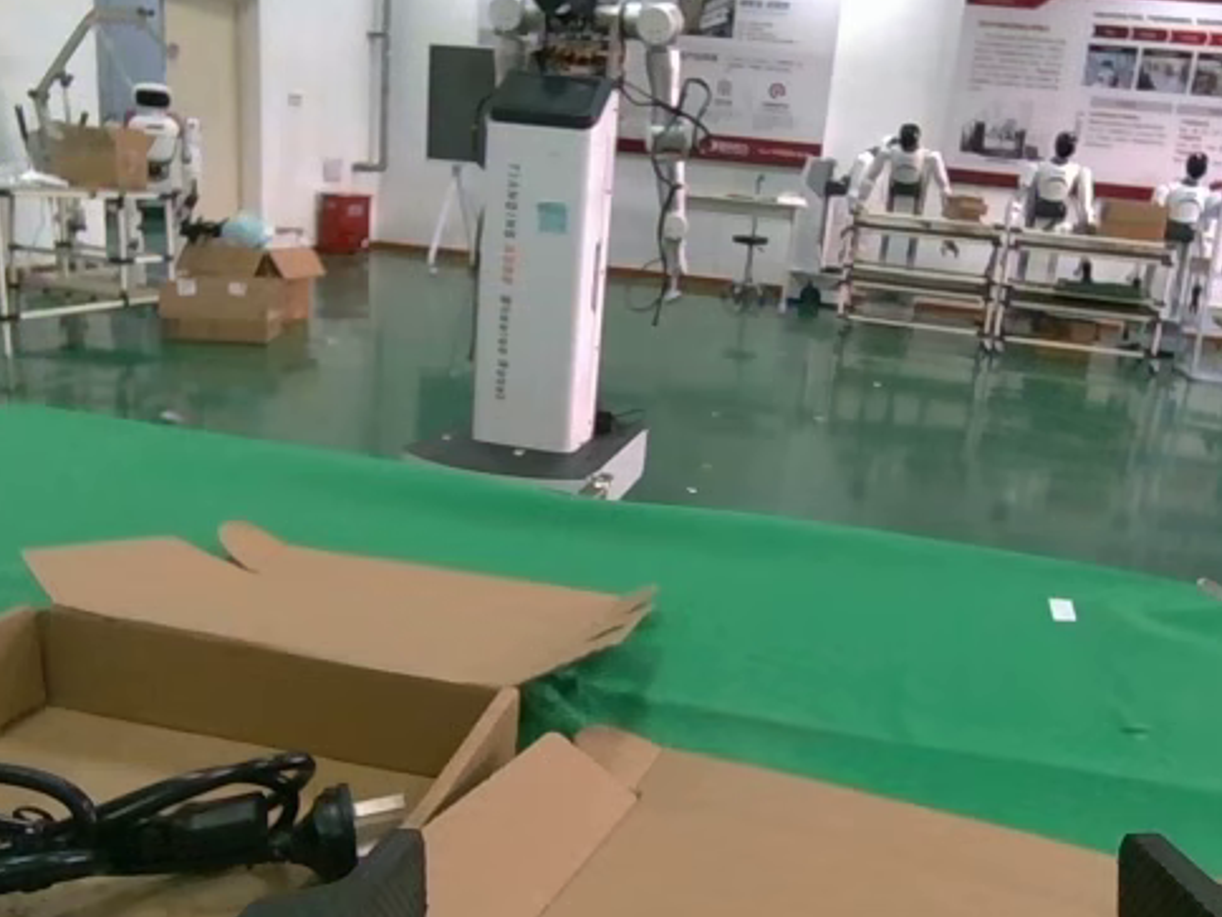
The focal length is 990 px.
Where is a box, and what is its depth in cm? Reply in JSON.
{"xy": [233, 294], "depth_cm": 473.1}
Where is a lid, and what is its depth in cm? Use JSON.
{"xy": [379, 615], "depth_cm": 57.0}
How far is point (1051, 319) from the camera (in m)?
6.033
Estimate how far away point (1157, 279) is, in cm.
584.9
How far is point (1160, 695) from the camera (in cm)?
59.3
